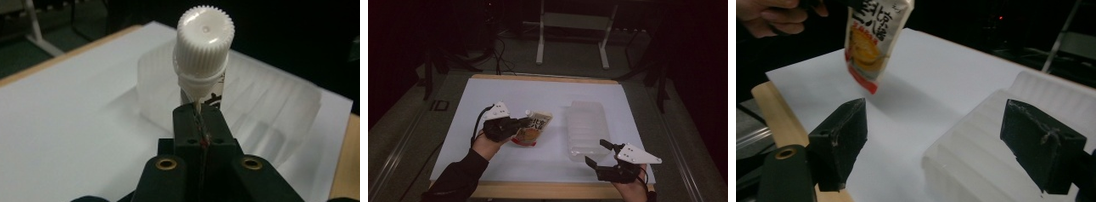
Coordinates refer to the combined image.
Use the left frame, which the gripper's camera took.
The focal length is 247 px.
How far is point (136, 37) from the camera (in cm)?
59.0
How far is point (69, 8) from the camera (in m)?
2.306
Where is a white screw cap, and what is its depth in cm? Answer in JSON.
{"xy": [204, 42], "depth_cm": 7.8}
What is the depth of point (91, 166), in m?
0.316
